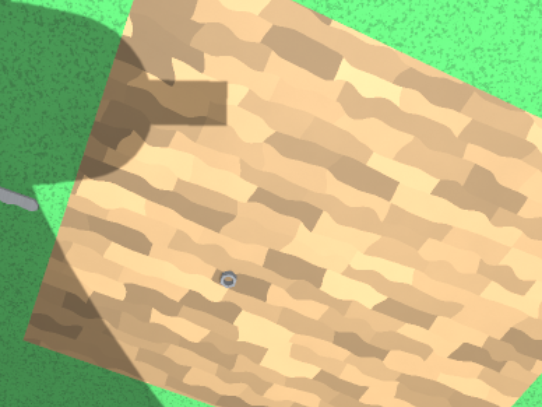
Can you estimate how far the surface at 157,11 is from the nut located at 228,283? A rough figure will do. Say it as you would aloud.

Seventeen centimetres

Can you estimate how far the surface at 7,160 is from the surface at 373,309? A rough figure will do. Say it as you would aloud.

Twenty-five centimetres

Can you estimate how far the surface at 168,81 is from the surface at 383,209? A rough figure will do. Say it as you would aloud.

Fifteen centimetres

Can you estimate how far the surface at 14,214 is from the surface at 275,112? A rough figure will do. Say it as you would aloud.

Eighteen centimetres

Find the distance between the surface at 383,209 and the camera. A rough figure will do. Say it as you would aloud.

Thirty-five centimetres

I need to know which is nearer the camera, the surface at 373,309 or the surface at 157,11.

The surface at 157,11

